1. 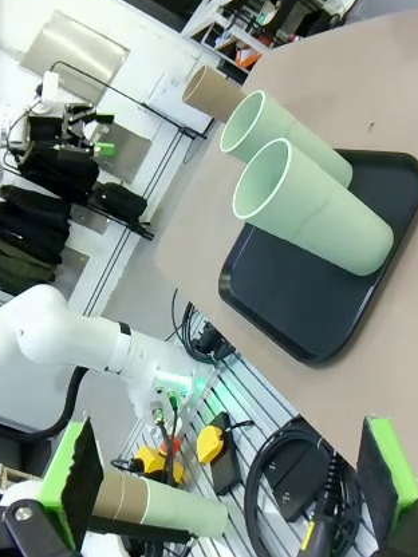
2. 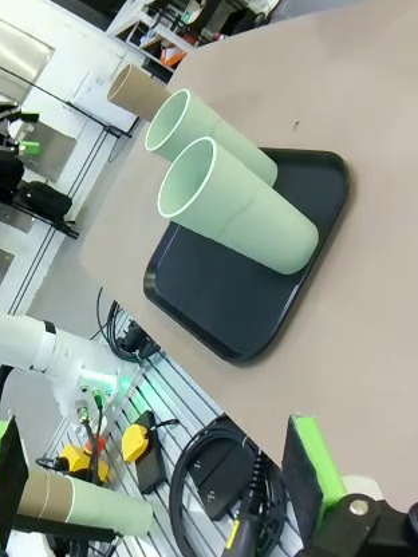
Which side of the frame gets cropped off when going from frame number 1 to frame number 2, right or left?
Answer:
Left.
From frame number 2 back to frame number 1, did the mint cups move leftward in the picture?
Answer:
No.
